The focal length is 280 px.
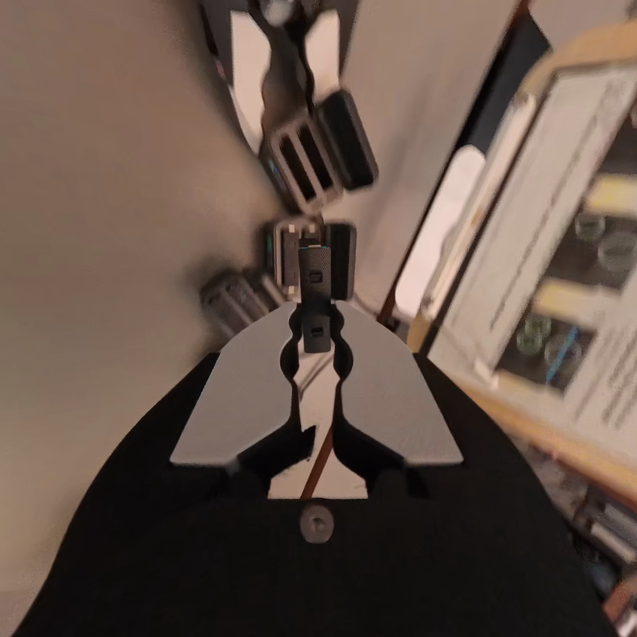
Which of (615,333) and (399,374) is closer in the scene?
(399,374)

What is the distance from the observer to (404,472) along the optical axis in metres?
0.06

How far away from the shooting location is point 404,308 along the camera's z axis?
15.83 inches

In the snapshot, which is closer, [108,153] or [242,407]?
[242,407]

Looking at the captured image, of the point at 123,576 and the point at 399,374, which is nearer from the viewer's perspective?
the point at 123,576

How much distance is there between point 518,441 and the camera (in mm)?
2007

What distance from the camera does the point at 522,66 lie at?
36.8 centimetres

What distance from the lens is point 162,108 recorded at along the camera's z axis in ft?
0.80

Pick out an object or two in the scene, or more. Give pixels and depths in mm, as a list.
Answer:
- black ribbed battery (315, 301): 141 mm

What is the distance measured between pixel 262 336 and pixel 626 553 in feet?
14.69

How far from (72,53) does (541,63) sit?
389 millimetres

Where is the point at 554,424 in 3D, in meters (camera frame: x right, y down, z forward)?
(0.186, 0.084, 0.224)

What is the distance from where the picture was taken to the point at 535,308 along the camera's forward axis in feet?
0.79

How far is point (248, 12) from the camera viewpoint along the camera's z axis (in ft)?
0.62

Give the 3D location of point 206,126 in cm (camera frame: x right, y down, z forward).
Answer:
(-10.2, -17.3, 26.0)

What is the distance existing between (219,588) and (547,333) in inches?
11.02

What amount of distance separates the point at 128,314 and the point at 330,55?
0.28m

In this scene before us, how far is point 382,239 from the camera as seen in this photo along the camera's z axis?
14.27 inches
